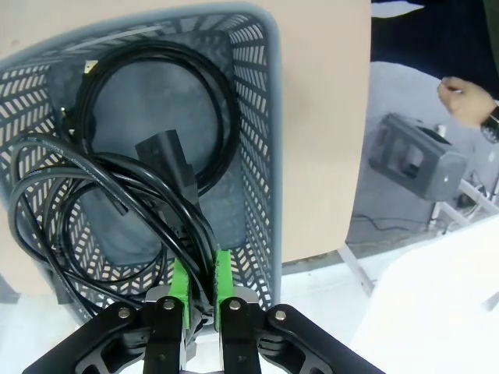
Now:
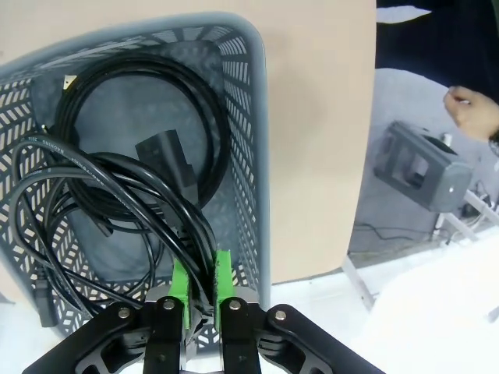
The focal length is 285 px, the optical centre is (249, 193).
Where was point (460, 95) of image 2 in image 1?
[453, 85]
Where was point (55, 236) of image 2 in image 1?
[70, 219]
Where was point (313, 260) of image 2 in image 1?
[316, 240]
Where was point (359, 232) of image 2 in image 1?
[356, 223]
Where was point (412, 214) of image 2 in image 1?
[408, 205]
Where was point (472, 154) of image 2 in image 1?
[466, 145]
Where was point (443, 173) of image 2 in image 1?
[437, 162]
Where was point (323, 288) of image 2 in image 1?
[322, 279]
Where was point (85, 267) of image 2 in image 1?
[97, 250]
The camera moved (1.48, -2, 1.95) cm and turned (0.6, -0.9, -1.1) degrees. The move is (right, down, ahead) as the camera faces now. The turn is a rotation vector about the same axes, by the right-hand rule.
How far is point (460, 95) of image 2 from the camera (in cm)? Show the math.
Match in image 1: (453, 85)
Lens distortion: too large to triangulate
Depth by eye ≈ 35.6 cm
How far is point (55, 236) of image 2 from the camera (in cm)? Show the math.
Match in image 1: (70, 219)
Lens distortion: too large to triangulate
Depth by eye ≈ 25.7 cm
